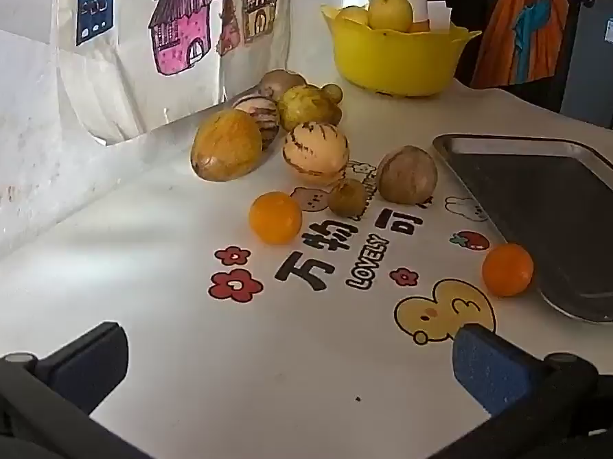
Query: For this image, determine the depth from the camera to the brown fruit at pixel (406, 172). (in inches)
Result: 14.9 inches.
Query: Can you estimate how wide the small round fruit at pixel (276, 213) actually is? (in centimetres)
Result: 3.4 centimetres.
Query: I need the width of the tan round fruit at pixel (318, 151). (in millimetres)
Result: 51 millimetres.
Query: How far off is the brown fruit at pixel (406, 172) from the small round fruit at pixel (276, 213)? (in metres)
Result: 0.117 metres.
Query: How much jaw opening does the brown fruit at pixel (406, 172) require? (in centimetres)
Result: 4.7 centimetres.
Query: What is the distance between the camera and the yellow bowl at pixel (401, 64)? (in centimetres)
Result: 60.1 centimetres.
